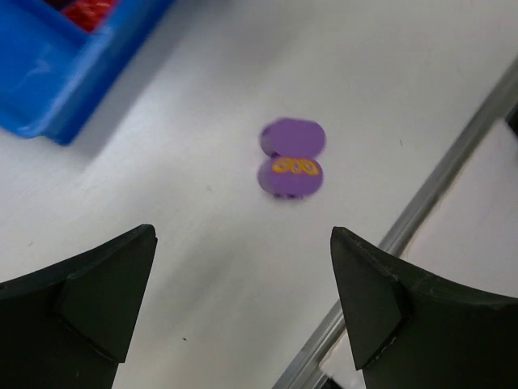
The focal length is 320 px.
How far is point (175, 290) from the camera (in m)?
0.327
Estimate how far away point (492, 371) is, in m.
0.053
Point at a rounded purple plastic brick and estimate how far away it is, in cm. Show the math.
Pixel: (288, 137)
Edges: (260, 136), (325, 139)
Size in the image = sqrt((325 - 260)**2 + (139 - 136)**2) = 65 px
Real size ~ 6.7 cm
Depth = focal length * real size / size in the image = 320 * 6.7 / 65 = 33.0 cm
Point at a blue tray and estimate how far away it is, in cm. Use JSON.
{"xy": [58, 68], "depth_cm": 28.7}
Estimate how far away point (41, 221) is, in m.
0.292
